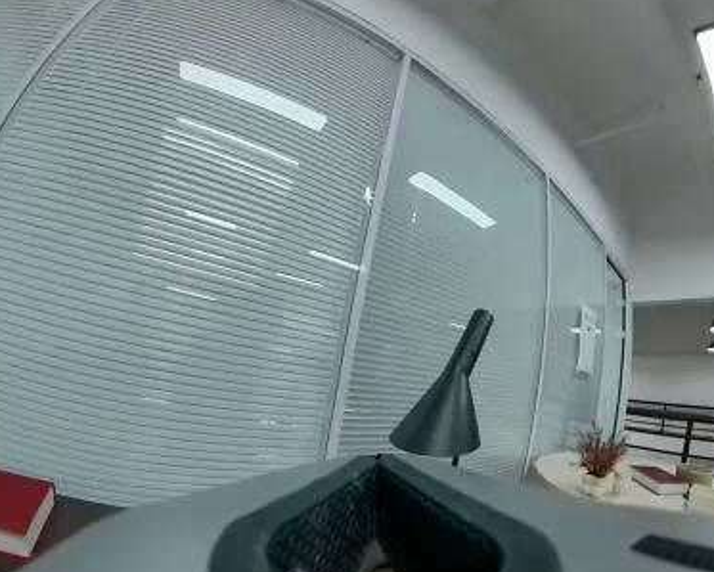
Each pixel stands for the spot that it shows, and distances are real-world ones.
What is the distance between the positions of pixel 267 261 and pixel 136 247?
30.4 cm

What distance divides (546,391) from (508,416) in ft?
1.261

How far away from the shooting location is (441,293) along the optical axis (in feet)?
3.173

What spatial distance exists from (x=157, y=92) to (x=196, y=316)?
597mm

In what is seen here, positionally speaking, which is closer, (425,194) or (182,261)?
(182,261)

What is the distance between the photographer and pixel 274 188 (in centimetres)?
74.0

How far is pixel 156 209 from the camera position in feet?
1.967

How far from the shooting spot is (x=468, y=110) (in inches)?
47.43

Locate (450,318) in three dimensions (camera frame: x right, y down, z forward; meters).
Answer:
(0.329, 0.111, 0.976)

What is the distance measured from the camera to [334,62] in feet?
2.881

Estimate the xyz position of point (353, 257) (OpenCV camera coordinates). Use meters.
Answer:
(-0.011, -0.082, 0.821)

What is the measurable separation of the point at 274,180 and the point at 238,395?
54.8 cm

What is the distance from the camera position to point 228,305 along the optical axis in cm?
65.2

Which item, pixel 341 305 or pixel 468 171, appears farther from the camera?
pixel 468 171

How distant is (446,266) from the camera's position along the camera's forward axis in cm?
99.5

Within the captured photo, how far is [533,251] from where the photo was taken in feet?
4.316

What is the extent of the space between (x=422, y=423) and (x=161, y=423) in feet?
1.868

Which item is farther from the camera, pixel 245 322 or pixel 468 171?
pixel 468 171

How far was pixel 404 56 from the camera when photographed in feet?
3.368

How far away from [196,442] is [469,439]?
1.953 feet

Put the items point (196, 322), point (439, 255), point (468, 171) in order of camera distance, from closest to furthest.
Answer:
point (196, 322) < point (439, 255) < point (468, 171)

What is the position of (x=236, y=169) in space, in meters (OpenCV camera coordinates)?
(-0.306, -0.300, 0.697)

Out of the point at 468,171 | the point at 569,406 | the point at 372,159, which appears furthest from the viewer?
the point at 569,406
